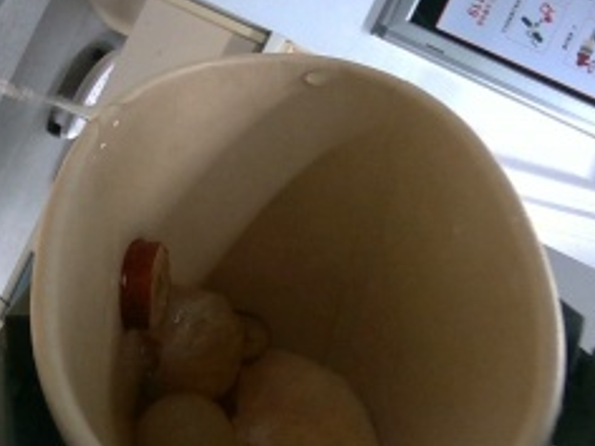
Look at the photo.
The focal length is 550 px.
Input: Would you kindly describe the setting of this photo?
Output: It appears to be an indoor space with pale surfaces and a dark-framed panel showing pictures and text in the background.
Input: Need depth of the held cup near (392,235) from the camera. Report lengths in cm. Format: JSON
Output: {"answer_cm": 11.8}
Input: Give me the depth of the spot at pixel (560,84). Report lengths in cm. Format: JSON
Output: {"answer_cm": 139.1}
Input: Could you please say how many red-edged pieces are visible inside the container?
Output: Just one
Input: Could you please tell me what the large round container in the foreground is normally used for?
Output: Holding food or drink
